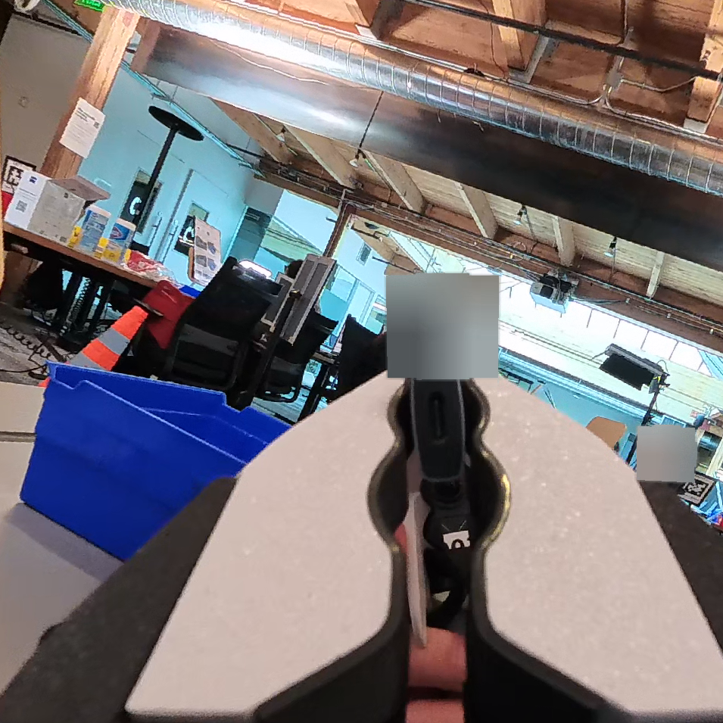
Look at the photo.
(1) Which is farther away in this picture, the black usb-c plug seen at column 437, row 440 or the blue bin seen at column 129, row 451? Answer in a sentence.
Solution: Of the black usb-c plug seen at column 437, row 440 and the blue bin seen at column 129, row 451, the more remote from the camera is the blue bin.
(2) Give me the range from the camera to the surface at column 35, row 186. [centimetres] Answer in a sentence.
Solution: Seen from the camera, the surface at column 35, row 186 lies at a depth of 271.3 centimetres.
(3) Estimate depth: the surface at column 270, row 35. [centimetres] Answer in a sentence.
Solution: The surface at column 270, row 35 is at a depth of 480.5 centimetres.
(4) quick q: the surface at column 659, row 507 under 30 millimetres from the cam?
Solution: no
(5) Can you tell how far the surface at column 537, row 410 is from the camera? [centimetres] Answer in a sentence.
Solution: In this image, the depth of the surface at column 537, row 410 is roughly 10.6 centimetres.
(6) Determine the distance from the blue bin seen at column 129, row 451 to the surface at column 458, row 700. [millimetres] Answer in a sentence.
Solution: Measured point to point, the blue bin seen at column 129, row 451 and the surface at column 458, row 700 are 303 millimetres apart.
